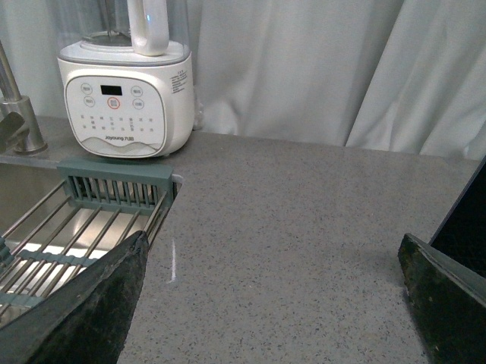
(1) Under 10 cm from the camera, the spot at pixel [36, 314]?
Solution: yep
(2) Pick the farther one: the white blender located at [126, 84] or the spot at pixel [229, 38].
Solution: the spot at pixel [229, 38]
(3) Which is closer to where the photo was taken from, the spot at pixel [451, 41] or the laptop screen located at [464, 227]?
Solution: the laptop screen located at [464, 227]
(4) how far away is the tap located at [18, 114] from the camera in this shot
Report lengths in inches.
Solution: 19.7 in
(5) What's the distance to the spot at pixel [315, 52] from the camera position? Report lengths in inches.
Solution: 21.5 in
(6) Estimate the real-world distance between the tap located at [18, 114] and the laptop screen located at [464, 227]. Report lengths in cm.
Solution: 64.3 cm
